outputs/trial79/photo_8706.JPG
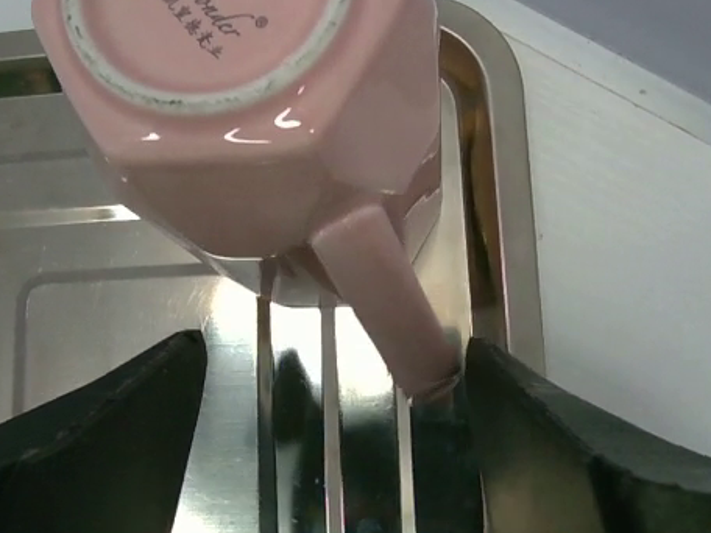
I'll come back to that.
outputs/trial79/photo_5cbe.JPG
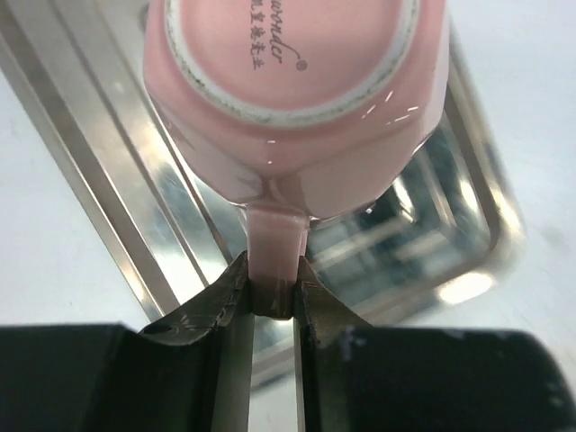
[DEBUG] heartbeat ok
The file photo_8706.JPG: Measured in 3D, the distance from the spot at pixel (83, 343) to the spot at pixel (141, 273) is 3.1 cm.
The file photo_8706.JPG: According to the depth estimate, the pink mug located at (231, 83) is 9.4 cm from the camera.
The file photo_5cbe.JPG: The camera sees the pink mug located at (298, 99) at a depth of 8.6 cm.
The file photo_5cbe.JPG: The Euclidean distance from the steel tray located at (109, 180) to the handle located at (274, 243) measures 17.2 cm.
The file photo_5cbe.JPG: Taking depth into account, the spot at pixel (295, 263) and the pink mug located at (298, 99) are 5.1 cm apart.
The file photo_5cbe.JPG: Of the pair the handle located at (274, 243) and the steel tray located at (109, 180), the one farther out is the steel tray.
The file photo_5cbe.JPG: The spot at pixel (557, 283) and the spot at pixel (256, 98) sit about 28.5 cm from each other.
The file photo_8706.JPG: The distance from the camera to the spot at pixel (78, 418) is 9.1 cm.
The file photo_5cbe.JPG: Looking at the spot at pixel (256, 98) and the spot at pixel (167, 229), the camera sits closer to the spot at pixel (256, 98).
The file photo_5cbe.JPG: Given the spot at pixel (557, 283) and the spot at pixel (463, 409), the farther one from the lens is the spot at pixel (557, 283).
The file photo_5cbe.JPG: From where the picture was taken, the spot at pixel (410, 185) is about 24.5 cm away.
